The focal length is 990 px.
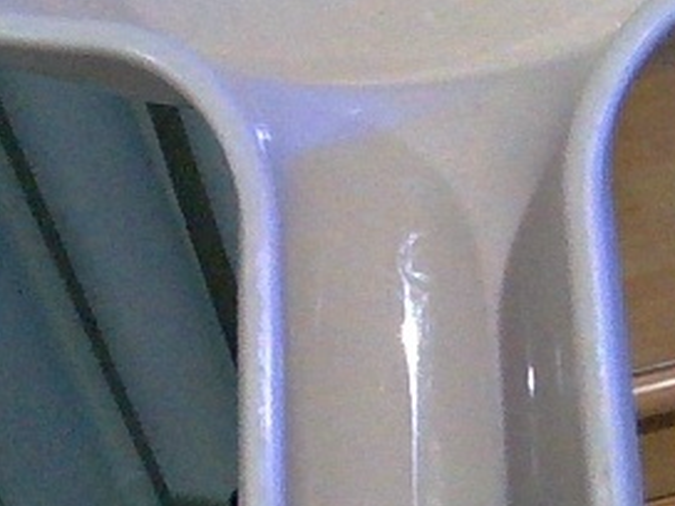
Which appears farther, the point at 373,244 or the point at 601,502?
the point at 373,244

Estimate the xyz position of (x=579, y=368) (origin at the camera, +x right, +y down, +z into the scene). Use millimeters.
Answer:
(18, 9, 73)

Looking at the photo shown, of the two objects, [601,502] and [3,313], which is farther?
[3,313]

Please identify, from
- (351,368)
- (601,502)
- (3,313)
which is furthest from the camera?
(3,313)

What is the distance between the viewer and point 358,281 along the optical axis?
0.094m

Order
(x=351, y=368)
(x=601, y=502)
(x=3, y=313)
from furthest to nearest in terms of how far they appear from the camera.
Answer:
(x=3, y=313), (x=351, y=368), (x=601, y=502)

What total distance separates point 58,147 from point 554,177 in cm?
72.3

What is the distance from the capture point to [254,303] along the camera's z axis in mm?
79

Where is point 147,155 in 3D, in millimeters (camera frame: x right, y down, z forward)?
(-153, -79, 799)

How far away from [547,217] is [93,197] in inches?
28.91

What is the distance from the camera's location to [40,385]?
915mm

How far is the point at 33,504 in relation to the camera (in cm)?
94.4

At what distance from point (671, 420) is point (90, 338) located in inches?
22.98

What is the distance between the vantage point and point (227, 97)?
8.1cm

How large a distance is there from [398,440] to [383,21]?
81mm

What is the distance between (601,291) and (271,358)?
26mm

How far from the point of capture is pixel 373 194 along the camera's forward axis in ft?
0.325

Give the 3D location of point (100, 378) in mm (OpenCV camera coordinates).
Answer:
(-226, 120, 937)

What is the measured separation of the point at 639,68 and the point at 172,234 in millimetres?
770

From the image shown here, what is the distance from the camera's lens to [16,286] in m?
0.877

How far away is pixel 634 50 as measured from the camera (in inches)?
2.97

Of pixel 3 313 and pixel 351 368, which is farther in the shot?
pixel 3 313

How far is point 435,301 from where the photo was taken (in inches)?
3.69
